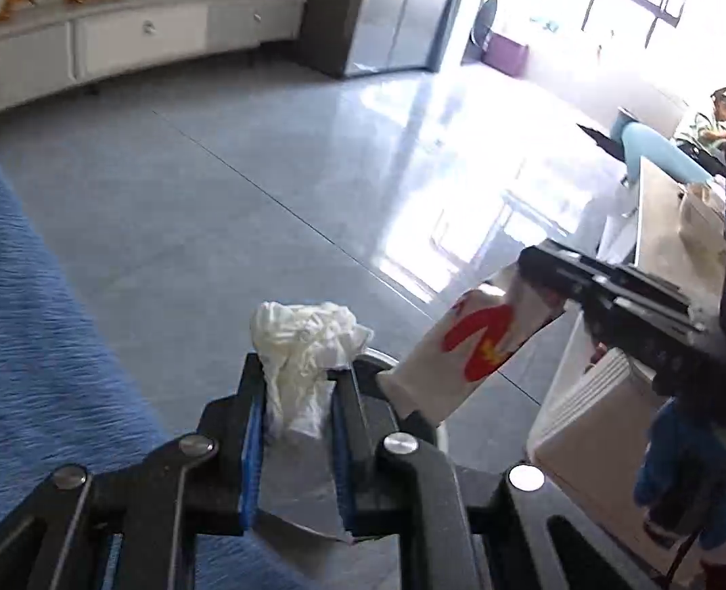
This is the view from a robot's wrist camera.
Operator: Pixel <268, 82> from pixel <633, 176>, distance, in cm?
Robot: That's roughly 181.3 centimetres.
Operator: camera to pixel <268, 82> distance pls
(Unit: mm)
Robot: Its depth is about 1663 millimetres.
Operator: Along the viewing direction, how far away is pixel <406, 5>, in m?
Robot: The camera is 1.819 metres from pixel <406, 5>.
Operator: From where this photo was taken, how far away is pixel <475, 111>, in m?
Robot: 2.117 metres, roughly.
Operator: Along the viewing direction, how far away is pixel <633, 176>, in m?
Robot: Around 1.667 metres.
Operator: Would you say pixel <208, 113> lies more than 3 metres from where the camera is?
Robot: No.
